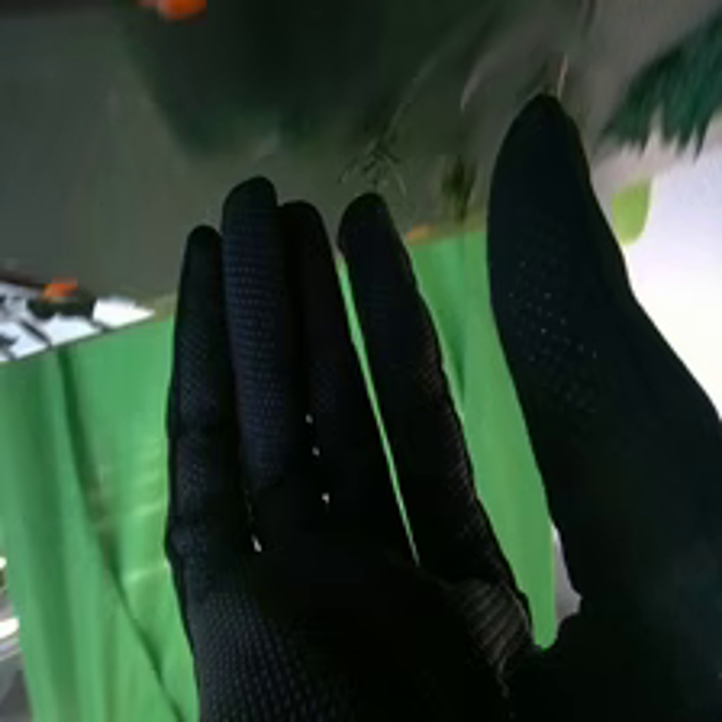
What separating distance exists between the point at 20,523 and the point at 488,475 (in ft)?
5.33

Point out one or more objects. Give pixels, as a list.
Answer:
- green leaf (675, 85)
- dark mat (98, 195)

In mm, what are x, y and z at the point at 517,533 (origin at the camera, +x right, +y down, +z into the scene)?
(617, 399, 1471)

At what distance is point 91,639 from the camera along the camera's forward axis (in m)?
1.22

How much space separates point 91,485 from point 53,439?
147mm

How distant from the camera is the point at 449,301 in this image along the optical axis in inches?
55.72

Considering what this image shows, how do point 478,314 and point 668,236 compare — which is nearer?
point 478,314

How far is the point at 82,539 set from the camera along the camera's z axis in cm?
121.3

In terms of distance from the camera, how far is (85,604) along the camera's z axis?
3.993ft

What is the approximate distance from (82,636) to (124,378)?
0.51 m

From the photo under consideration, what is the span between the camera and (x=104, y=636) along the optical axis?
1.23m

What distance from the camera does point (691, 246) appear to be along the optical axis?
9.210ft

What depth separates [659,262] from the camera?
2.77m

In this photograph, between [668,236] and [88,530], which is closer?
[88,530]

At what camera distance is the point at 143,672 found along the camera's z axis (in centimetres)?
126.6

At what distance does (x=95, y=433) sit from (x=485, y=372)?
1.41m

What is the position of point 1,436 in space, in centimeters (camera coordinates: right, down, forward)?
(-116.2, 14.1, 115.9)

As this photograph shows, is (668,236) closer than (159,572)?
No
